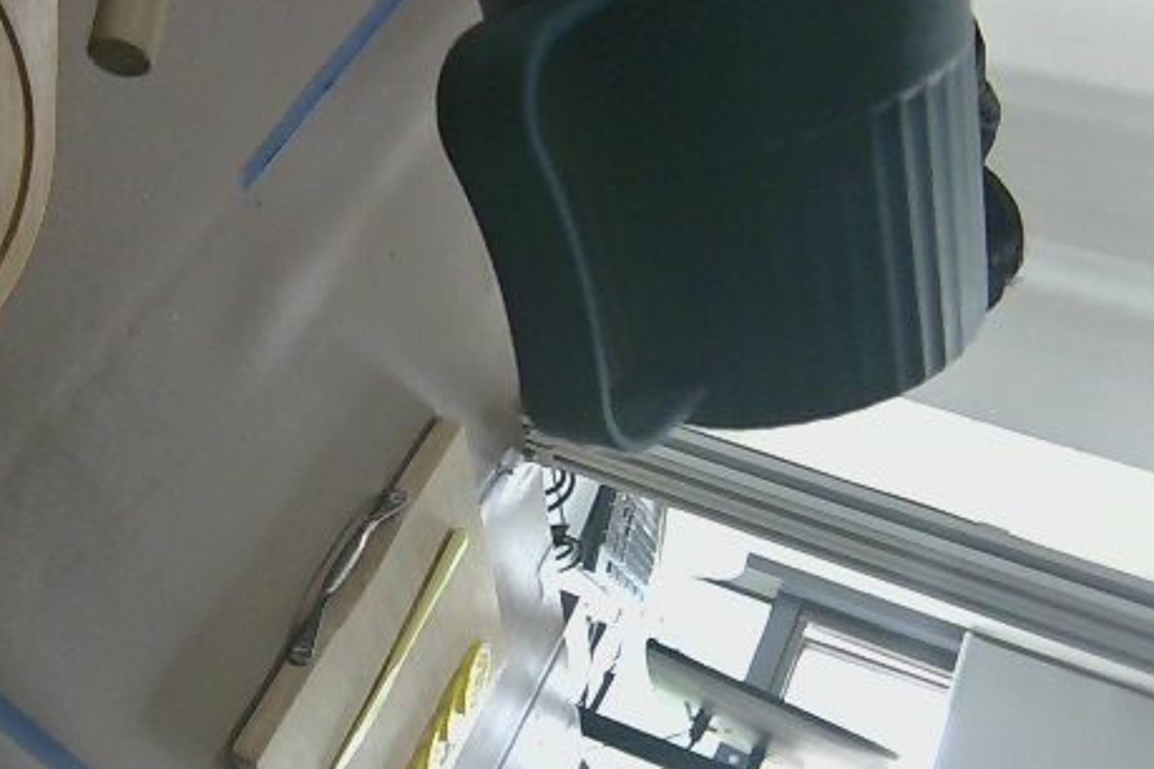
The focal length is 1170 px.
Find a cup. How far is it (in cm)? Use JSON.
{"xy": [710, 131], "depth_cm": 17.8}
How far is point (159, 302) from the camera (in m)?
0.430
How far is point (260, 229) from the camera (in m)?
0.473
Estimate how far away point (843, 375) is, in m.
0.203
